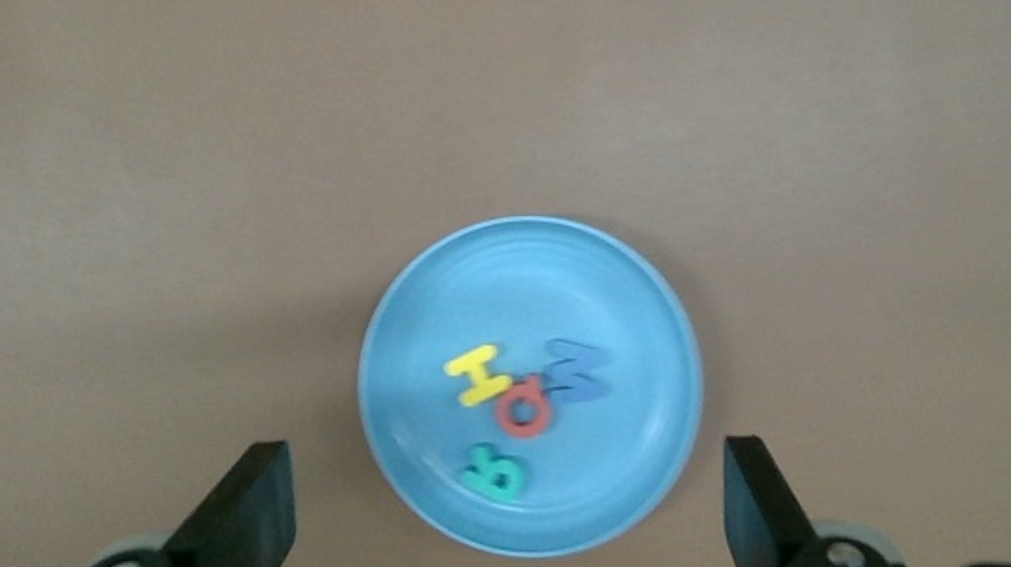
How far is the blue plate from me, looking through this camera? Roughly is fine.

Its depth is about 17 inches.

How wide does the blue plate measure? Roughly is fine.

Probably around 8 inches.

